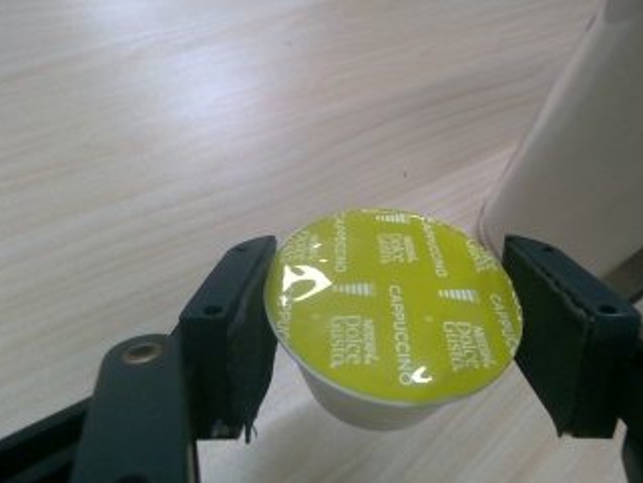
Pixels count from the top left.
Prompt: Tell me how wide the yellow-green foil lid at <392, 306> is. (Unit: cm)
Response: 5 cm

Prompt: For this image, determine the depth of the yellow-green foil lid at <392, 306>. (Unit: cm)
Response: 8 cm

